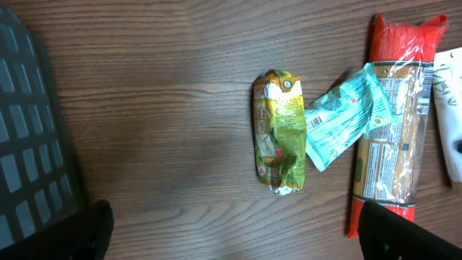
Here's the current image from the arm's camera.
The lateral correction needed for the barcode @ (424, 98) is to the right.
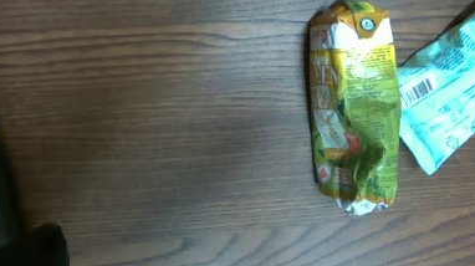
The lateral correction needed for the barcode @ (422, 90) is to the right.
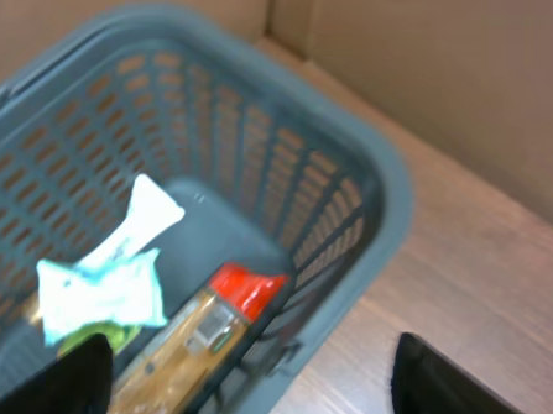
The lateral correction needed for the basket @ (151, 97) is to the left.
